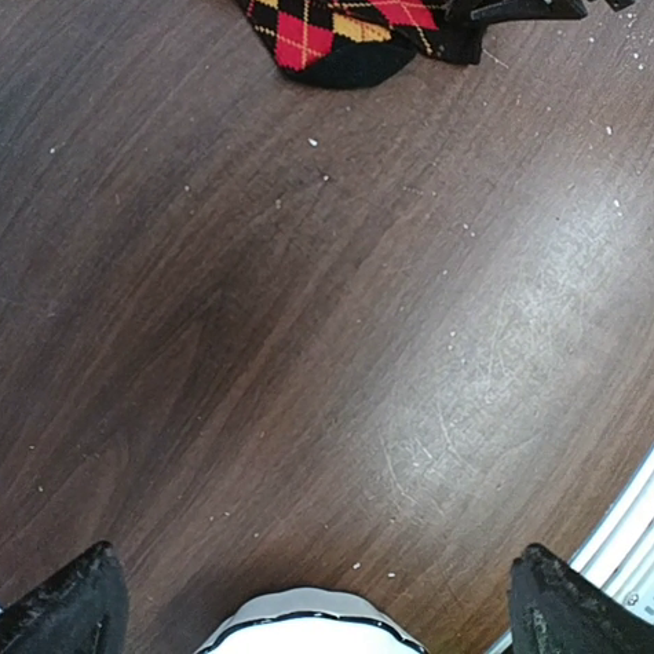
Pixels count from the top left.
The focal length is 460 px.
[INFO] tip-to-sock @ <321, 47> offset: 0 inches to the right / 6 inches up / 8 inches forward
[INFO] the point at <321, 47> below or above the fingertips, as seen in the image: above
